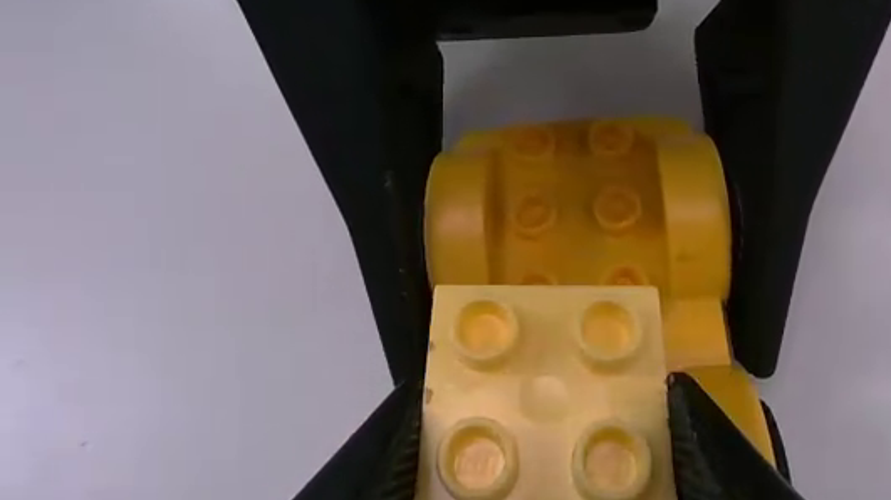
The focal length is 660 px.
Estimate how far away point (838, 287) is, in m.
0.14
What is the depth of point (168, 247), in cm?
15.8
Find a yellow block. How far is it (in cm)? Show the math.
Location: (546, 442)
Endpoints: (423, 427), (666, 427)
Size in pixels = 666 - 423 = 243 px
Physical size ~ 3.1 cm
Depth = focal length * physical size / size in pixels = 660 * 3.1 / 243 = 8.4 cm
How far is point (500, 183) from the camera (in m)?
0.13
